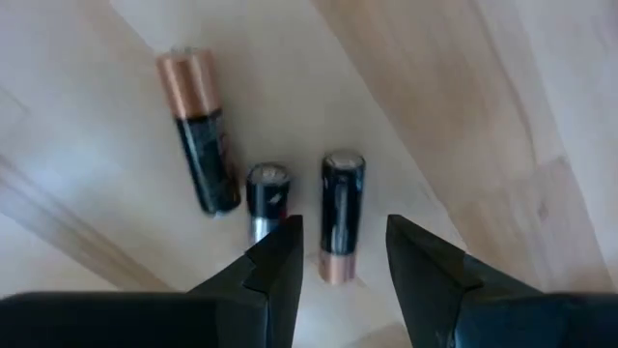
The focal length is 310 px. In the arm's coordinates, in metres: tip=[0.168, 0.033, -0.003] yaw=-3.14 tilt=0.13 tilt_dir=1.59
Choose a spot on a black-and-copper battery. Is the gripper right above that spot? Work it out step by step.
Black-and-copper battery: pixel (342, 162)
Spot straight below the gripper: (343, 230)
Error right in the picture ≈ -0.002 m
Error up in the picture ≈ 0.026 m
Picture right, in the arm's axes = (cos(yaw), sin(yaw)) = (cos(-3.14), sin(-3.14)) = (-1.000, -0.002)
Picture up, in the arm's axes = (-sin(yaw), cos(yaw)) = (0.002, -1.000)
Move = error right × picture right + error up × picture up = -0.002 × (-1.000, -0.002) + 0.026 × (0.002, -1.000) = (0.002, -0.026) m
Goal = tip + move = (0.168, 0.033) + (0.002, -0.026) = (0.170, 0.007) m
Length of the move = √(0.002² + (-0.026)²) = 0.026 m
Lined up (within 0.02 m)? 0.026 ≥ 0.02, so no
